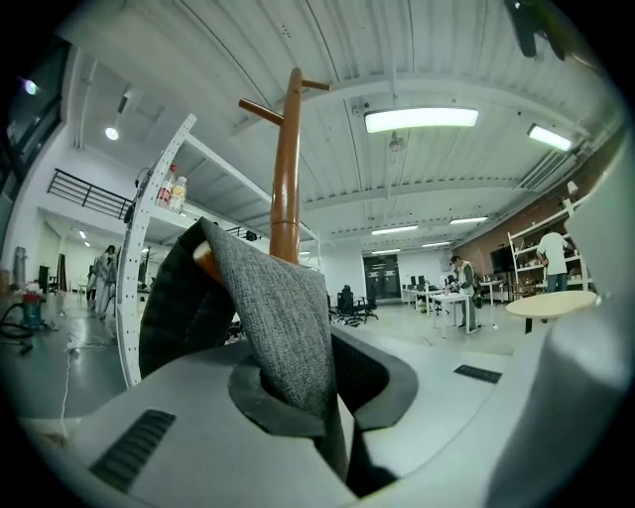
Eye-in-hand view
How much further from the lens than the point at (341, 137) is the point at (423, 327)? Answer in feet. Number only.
4.0
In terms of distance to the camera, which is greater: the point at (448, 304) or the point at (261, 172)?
point at (448, 304)
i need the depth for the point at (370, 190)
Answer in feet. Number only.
9.1
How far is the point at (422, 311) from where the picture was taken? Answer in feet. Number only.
14.3
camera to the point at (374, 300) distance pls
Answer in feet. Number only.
16.5
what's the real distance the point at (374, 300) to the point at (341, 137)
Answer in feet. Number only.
16.3
